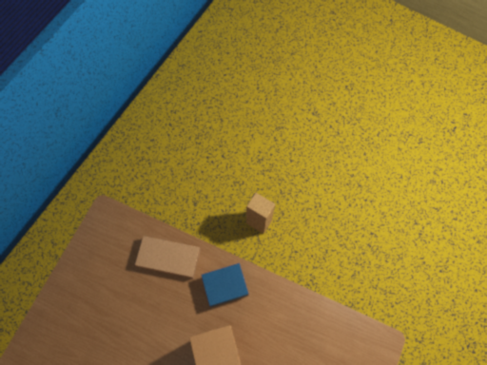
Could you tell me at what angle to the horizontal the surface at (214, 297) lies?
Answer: 0 degrees
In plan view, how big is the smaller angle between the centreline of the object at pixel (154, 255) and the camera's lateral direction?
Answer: 12 degrees
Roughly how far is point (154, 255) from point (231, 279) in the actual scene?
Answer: 6.2 inches
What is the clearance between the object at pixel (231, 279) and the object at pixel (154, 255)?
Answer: 0.6 inches
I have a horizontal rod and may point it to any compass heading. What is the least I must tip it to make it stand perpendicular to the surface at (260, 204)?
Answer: 90 degrees
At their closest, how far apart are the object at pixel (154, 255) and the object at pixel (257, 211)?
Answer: 4.1 inches
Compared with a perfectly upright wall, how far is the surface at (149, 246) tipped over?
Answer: 90 degrees
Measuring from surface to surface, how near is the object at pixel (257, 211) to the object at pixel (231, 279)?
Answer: 3.1 inches
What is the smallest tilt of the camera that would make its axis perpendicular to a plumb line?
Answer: 70 degrees
